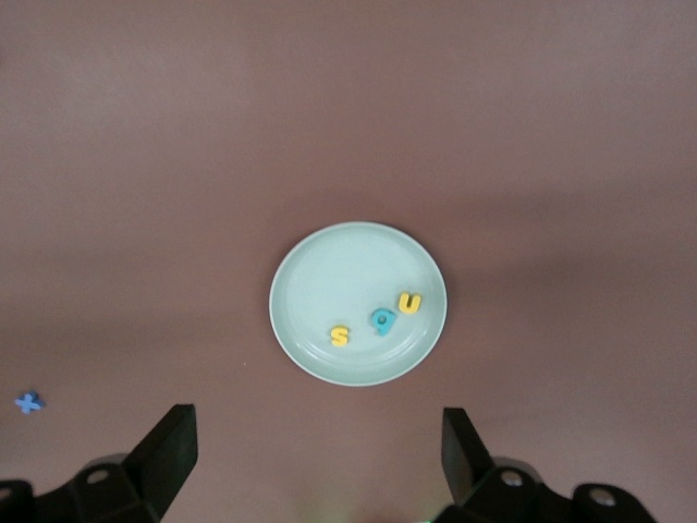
<question>Tool frame: the pale mint-green plate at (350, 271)'s up/down offset from the tool axis? A rough figure will do.</question>
<answer>13 mm up.</answer>
<question>Do we move right or left to line up with the pale mint-green plate?
1: right
2: left</question>
<answer>1</answer>
